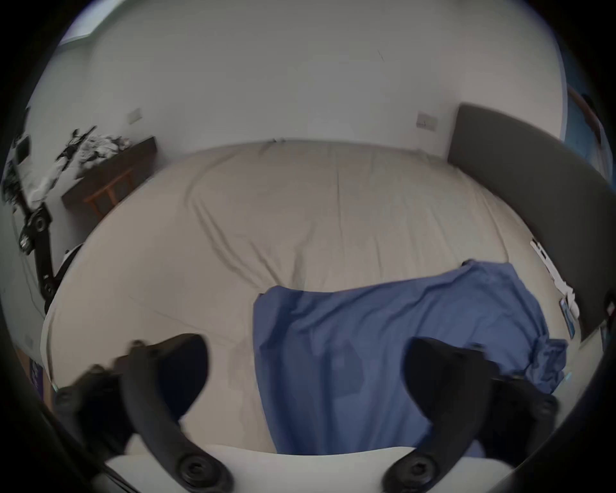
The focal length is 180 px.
<question>Check if the point at (x=212, y=107) is closer to camera than the point at (x=364, y=282).
[A] Yes [B] No</question>
<answer>[B]</answer>
<question>Check if the point at (x=272, y=159) is closer to camera than the point at (x=302, y=338).
[A] No [B] Yes</question>
<answer>[A]</answer>
<question>Check if the point at (x=283, y=202) is closer to camera than the point at (x=228, y=238).
[A] Yes [B] No</question>
<answer>[B]</answer>
<question>The point at (x=212, y=107) is how far from the point at (x=228, y=238)?
[A] 169.0 cm [B] 108.1 cm</question>
<answer>[B]</answer>
<question>dist the point at (x=272, y=159) to the point at (x=263, y=184)?
[A] 37.5 cm [B] 23.0 cm</question>
<answer>[B]</answer>
